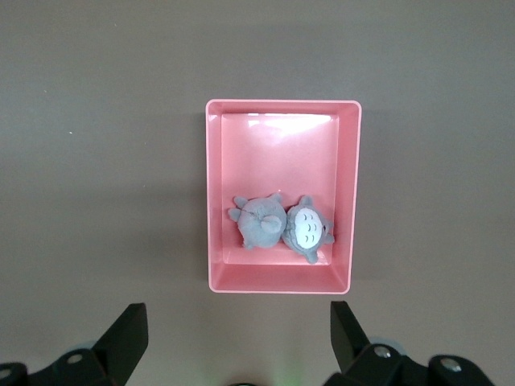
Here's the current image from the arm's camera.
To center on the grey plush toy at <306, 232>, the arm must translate right.
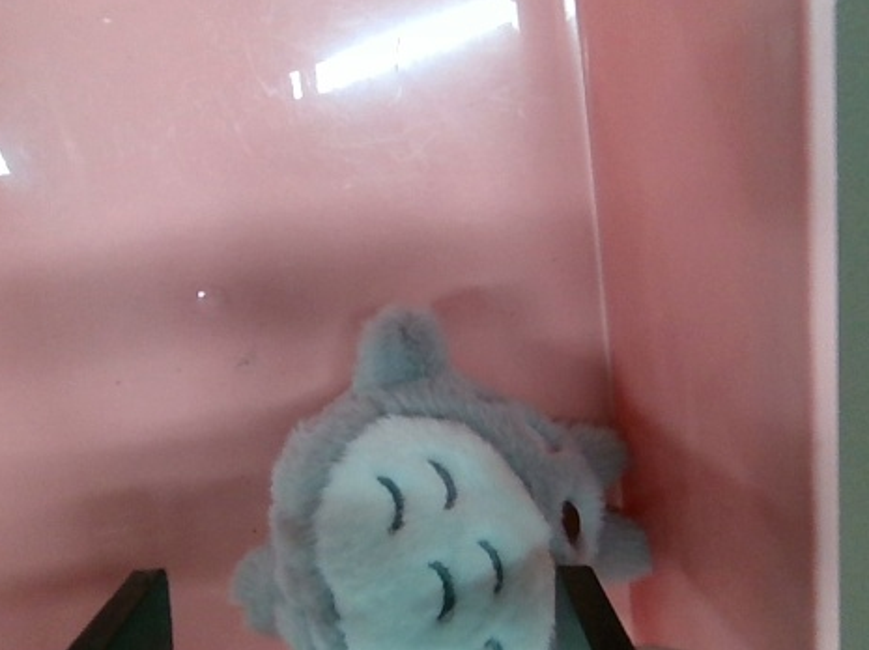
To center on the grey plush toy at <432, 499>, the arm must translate right.
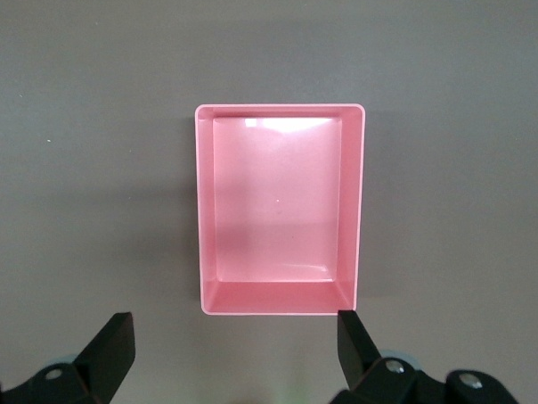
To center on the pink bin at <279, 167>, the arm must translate right.
